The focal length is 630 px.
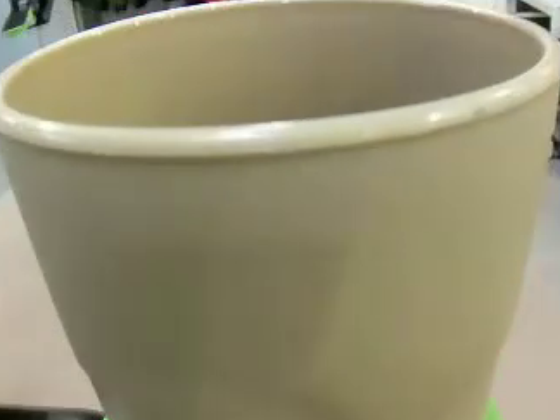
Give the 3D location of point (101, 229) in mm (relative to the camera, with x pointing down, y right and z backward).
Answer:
(2, -18, -63)

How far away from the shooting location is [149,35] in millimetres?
112

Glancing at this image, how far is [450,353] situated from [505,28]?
50 mm

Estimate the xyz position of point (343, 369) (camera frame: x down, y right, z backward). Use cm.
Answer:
(1.8, 0.7, -7.0)

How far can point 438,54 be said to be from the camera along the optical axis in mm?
105

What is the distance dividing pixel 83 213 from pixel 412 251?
3.4cm

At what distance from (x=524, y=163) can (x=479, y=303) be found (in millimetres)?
18

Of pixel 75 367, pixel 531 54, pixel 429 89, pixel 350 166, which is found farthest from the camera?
pixel 75 367

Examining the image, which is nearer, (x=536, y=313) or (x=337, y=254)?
(x=337, y=254)

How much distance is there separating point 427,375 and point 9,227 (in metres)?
0.658

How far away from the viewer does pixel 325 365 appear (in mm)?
69

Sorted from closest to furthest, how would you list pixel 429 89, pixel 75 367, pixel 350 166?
pixel 350 166, pixel 429 89, pixel 75 367

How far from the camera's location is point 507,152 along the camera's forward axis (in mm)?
64

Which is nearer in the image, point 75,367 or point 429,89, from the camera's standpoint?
point 429,89

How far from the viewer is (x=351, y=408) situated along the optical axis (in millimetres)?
74

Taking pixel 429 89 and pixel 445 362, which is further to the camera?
pixel 429 89

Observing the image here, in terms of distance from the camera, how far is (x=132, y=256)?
63 mm

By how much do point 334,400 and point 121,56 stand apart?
0.235 feet

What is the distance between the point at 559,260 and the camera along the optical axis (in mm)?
1985

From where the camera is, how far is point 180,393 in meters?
0.074

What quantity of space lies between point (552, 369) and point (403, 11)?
354mm

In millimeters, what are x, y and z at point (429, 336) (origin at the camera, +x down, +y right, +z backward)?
(15, 18, -71)

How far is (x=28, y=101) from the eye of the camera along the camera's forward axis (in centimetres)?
8.9
